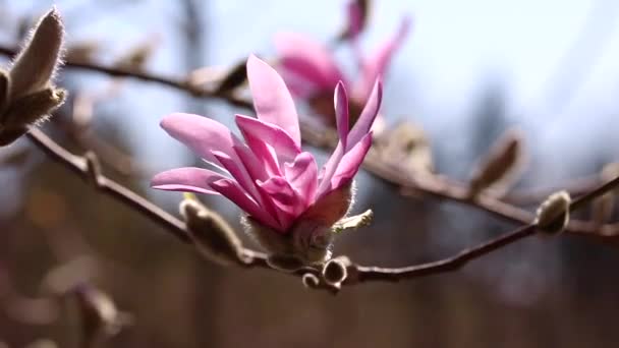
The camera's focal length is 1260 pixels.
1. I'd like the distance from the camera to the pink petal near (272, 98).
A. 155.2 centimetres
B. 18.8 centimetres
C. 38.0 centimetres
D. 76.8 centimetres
C
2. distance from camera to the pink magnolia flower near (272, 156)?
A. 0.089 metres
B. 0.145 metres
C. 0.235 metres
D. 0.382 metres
D
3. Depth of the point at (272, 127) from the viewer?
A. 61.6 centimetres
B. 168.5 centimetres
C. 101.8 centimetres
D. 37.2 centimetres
D
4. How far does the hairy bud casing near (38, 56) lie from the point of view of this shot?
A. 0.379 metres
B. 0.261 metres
A
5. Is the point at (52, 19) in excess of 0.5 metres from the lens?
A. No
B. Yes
A
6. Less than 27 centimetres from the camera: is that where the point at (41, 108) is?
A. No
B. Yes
A
